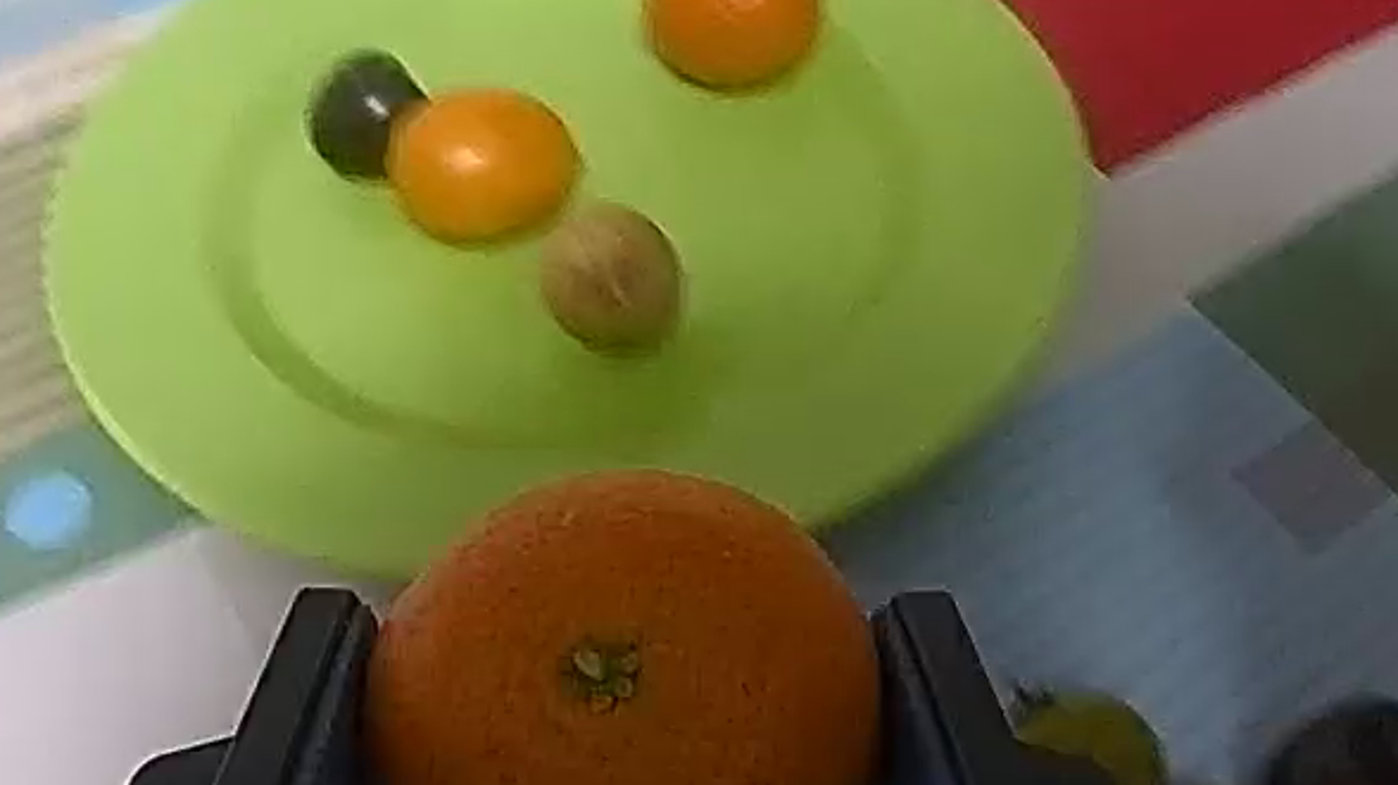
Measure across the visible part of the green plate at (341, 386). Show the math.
Physical size ~ 21.3 cm
Opposite edges: (48, 274), (1082, 149)
Apparent size = sqrt((1082 - 48)**2 + (274 - 149)**2) = 1042 px
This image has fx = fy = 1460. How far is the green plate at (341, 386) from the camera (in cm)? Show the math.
Depth = focal length * physical size / apparent size = 1460 * 21.3 / 1042 = 29.8 cm
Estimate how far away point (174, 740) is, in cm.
22.7
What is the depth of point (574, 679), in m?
0.097
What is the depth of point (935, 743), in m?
0.095
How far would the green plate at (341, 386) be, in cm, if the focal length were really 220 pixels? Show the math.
Depth = focal length * physical size / apparent size = 220 * 21.3 / 1042 = 4.5 cm
